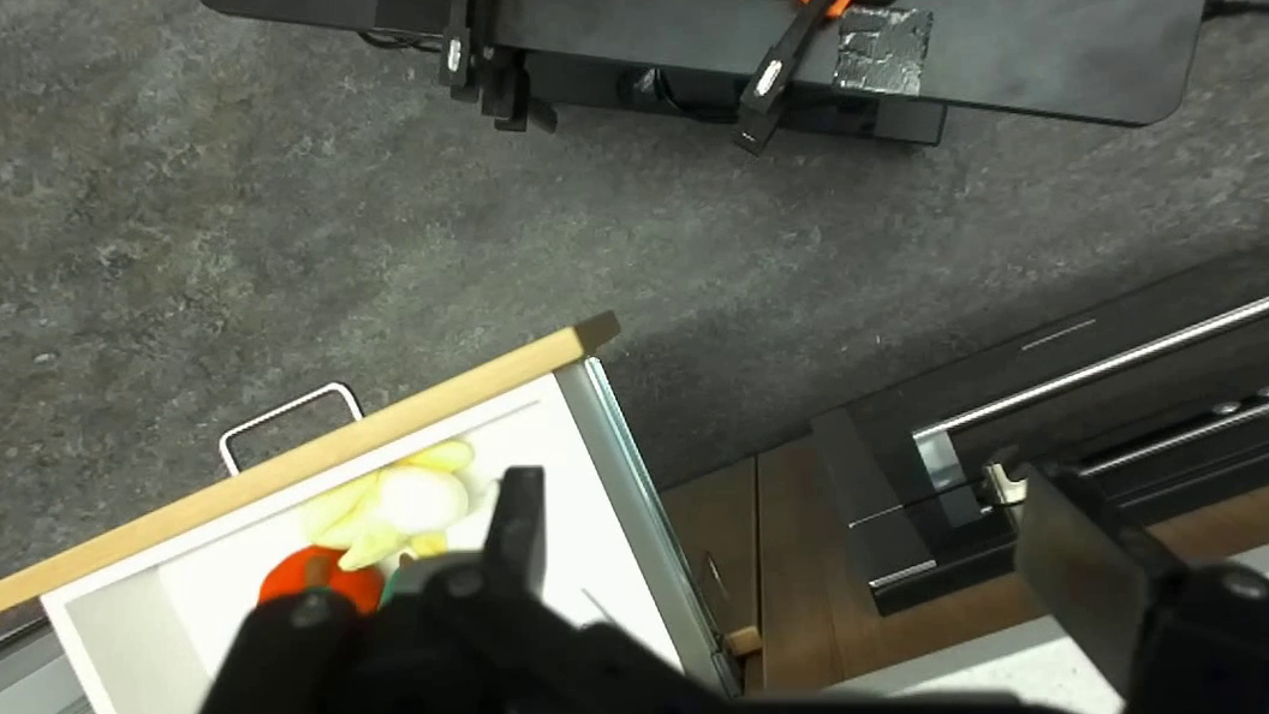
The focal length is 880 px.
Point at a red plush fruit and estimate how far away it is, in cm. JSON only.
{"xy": [309, 569], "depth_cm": 61.1}
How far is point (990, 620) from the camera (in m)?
0.489
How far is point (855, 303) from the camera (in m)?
1.250
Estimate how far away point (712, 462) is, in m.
1.323
